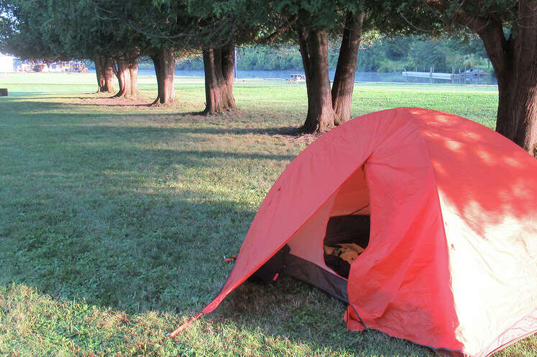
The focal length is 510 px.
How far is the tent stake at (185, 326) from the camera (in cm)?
349.8
